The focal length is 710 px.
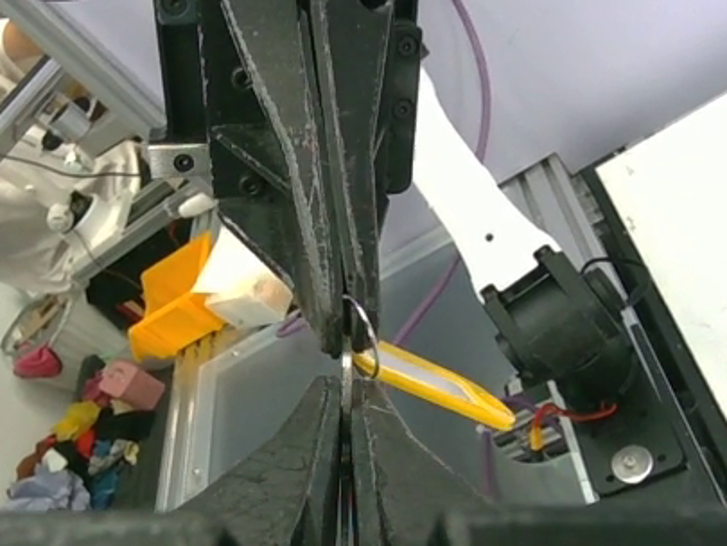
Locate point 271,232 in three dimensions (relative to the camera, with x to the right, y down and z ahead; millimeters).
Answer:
(-25, -11, 192)

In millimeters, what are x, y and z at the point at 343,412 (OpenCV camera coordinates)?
(-4, 26, 131)

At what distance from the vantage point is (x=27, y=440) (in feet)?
8.099

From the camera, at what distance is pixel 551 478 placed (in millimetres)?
554

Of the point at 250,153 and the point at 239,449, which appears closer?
the point at 250,153

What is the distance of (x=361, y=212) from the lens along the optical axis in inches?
5.93

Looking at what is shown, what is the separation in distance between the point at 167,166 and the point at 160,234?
122.7 centimetres

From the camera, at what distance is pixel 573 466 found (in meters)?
0.548

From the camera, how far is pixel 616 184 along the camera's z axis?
0.701 m

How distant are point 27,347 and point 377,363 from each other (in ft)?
9.048

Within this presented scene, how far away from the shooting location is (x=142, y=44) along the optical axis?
25.14 inches

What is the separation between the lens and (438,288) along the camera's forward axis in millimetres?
763

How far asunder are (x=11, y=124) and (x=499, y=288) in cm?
61.9

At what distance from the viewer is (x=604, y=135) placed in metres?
0.767

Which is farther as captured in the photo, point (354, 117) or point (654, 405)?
point (654, 405)

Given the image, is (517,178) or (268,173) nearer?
(268,173)

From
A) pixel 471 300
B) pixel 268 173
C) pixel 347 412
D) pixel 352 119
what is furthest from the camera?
pixel 471 300

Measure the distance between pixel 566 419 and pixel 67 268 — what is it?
1.144 m

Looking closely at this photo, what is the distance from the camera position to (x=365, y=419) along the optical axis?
11.7cm

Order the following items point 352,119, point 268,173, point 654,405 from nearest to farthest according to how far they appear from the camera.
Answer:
point 352,119 → point 268,173 → point 654,405

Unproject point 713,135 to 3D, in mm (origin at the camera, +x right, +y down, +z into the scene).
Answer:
(326, -127, 662)

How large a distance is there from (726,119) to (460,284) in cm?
29.6

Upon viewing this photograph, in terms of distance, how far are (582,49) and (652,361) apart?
1.050 ft
